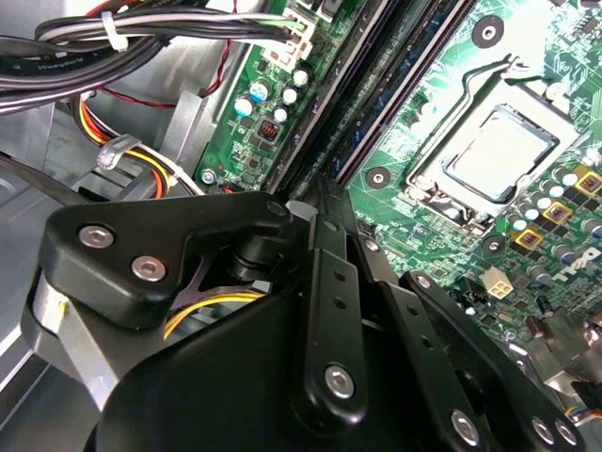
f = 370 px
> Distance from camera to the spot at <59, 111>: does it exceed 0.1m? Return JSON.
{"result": true}
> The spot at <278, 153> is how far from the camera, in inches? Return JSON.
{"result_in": 6.9}
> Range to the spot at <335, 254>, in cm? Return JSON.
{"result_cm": 10.8}
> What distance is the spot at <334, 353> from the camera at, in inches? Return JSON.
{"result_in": 2.7}
